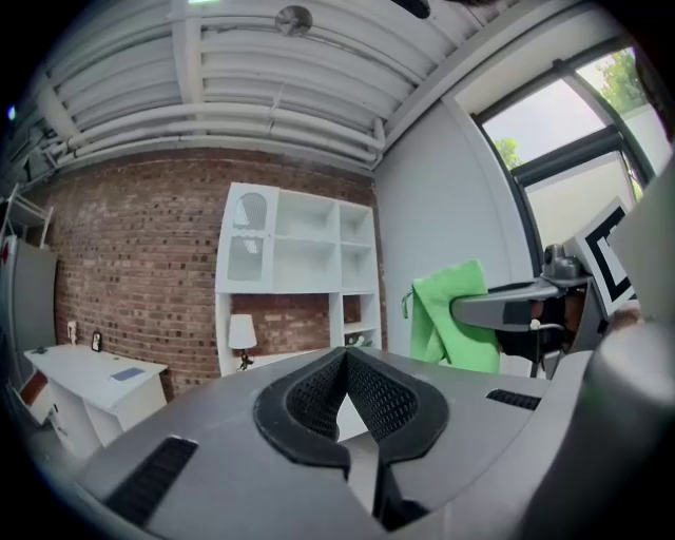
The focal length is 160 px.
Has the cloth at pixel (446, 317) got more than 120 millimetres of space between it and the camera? yep
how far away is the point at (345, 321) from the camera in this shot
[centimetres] 130.9
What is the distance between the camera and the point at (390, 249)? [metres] 1.463
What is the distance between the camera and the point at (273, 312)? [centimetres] 108.9
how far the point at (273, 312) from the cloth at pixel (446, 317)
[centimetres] 115.1
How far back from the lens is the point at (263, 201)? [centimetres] 86.7
